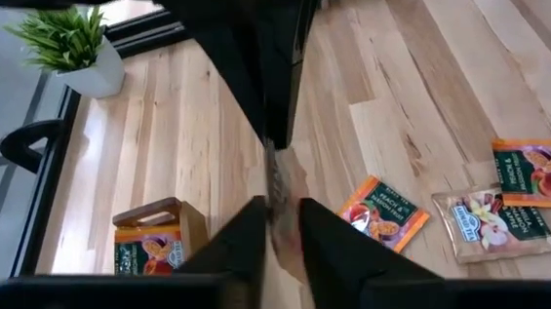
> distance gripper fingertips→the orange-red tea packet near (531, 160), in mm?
Looks like 293mm.
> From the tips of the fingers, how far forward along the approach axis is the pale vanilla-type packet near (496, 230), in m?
Roughly 0.135m ahead of the tips.
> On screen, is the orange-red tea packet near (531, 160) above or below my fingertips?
The orange-red tea packet near (531, 160) appears above the fingertips in the photo.
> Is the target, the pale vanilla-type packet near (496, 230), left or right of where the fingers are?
Right, no doubt.
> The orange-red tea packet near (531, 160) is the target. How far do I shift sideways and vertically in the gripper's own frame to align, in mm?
Move the gripper 236mm to the right and 43mm down.
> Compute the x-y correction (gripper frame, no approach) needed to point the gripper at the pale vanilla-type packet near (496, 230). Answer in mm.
Move 192mm to the right and 94mm down.
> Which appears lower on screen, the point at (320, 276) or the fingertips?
In the photo, the point at (320, 276) appears lower than the fingertips.
